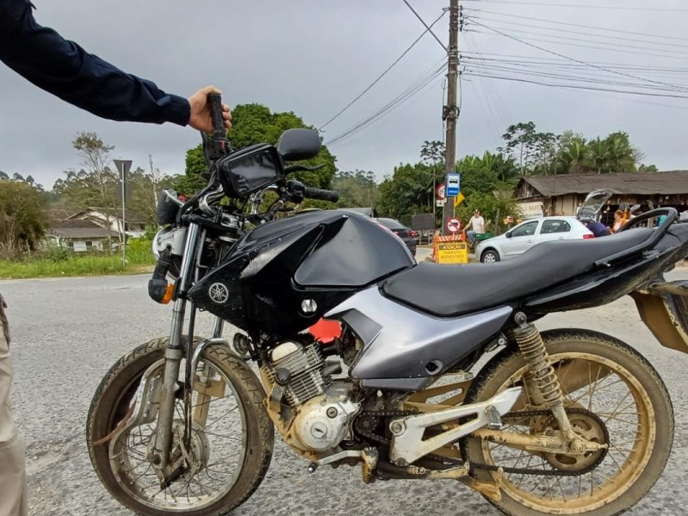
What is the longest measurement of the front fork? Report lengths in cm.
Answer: about 76 centimeters
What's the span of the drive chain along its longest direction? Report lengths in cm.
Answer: about 66 centimeters
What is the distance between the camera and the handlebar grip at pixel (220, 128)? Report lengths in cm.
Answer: about 184 centimeters
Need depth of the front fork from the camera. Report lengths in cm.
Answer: about 182 centimeters
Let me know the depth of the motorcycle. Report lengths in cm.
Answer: about 168 centimeters
